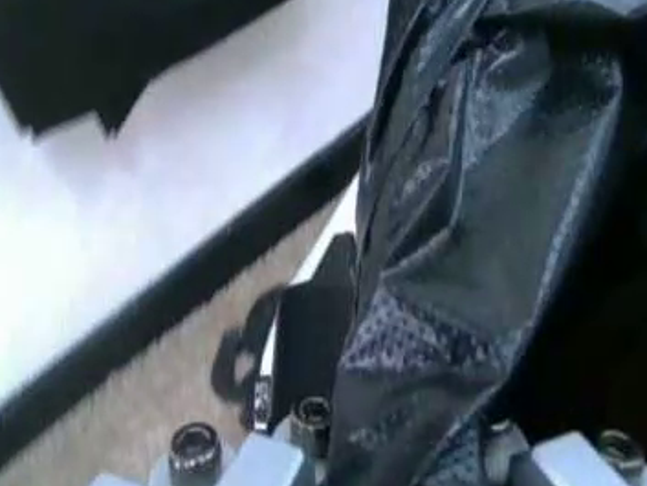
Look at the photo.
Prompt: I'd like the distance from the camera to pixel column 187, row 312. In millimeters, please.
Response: about 609 mm

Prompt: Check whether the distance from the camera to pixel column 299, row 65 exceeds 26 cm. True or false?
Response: true

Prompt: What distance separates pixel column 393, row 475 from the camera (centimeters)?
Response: about 8.5 cm

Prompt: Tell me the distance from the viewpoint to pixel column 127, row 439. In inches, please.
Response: about 21.7 in

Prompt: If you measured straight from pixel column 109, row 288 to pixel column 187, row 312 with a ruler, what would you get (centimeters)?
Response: about 8.9 cm

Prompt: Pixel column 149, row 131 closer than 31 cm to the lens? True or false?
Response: false

